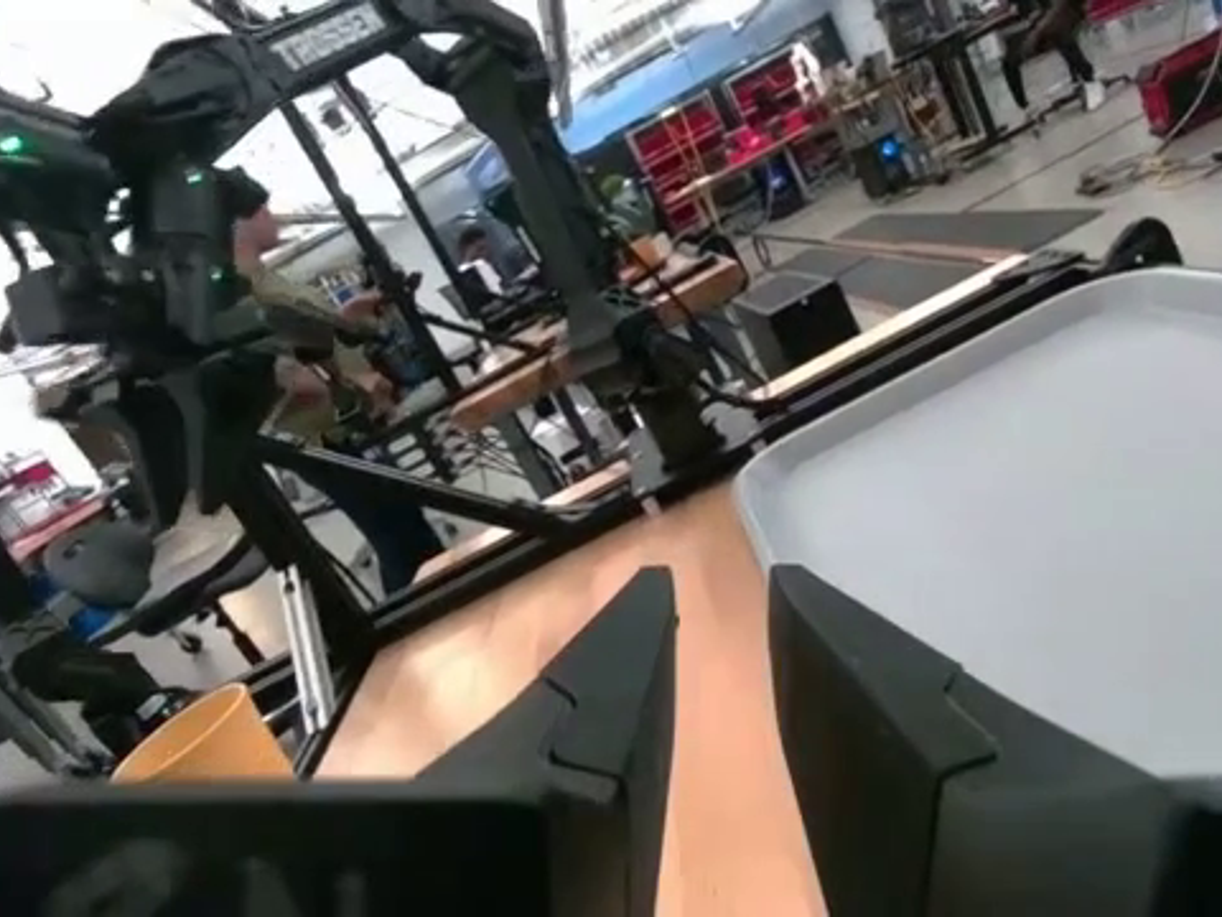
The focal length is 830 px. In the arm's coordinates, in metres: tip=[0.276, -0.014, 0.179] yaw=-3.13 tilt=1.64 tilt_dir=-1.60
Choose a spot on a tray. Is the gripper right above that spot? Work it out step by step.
Tray: pixel (1169, 510)
Spot straight below the gripper: below the picture
Error right in the picture ≈ 0.166 m
Error up in the picture ≈ 0.267 m
Picture right, in the arm's axes = (cos(yaw), sin(yaw)) = (cos(-3.13), sin(-3.13)) = (-1.000, -0.012)
Picture up, in the arm's axes = (-sin(yaw), cos(yaw)) = (0.012, -1.000)
Move = error right × picture right + error up × picture up = 0.166 × (-1.000, -0.012) + 0.267 × (0.012, -1.000) = (-0.163, -0.269) m
New position = tip + move = (0.276, -0.014) + (-0.163, -0.269) = (0.113, -0.283) m
Distance to move = √((-0.163)² + (-0.269)²) = 0.315 m
Lined up (within 0.02 m)? 0.315 ≥ 0.02, so no
